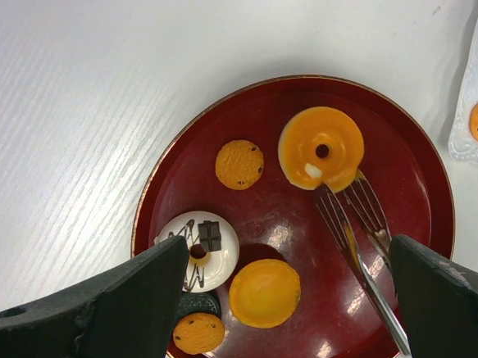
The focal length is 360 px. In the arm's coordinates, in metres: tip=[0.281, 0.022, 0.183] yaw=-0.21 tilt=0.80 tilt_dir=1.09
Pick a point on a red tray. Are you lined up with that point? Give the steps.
Red tray: pixel (316, 354)
Going straight down, the gripper lands at: (238, 196)
Gap right in the picture ≈ 0.076 m
Gap up in the picture ≈ -0.167 m
Picture right, in the arm's axes = (cos(yaw), sin(yaw)) = (cos(-0.21), sin(-0.21)) = (0.978, -0.208)
Picture up, in the arm's axes = (-sin(yaw), cos(yaw)) = (0.208, 0.978)
Move = gap right × picture right + gap up × picture up = 0.076 × (0.978, -0.208) + (-0.167) × (0.208, 0.978) = (0.040, -0.179) m
New position = tip + move = (0.281, 0.022) + (0.040, -0.179) = (0.321, -0.157) m
Length of the move = √(0.040² + (-0.179)²) = 0.183 m
Lined up (within 0.02 m)? 0.183 ≥ 0.02, so no
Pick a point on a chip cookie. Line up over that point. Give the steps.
Chip cookie: pixel (198, 331)
Going straight down, the gripper lands at: (238, 196)
Gap right in the picture ≈ -0.038 m
Gap up in the picture ≈ -0.112 m
Picture right, in the arm's axes = (cos(yaw), sin(yaw)) = (cos(-0.21), sin(-0.21)) = (0.978, -0.208)
Picture up, in the arm's axes = (-sin(yaw), cos(yaw)) = (0.208, 0.978)
Move = gap right × picture right + gap up × picture up = -0.038 × (0.978, -0.208) + (-0.112) × (0.208, 0.978) = (-0.060, -0.102) m
New position = tip + move = (0.281, 0.022) + (-0.060, -0.102) = (0.221, -0.080) m
Length of the move = √((-0.060)² + (-0.102)²) = 0.118 m
Lined up already (within 0.02 m)? 0.118 ≥ 0.02, so no
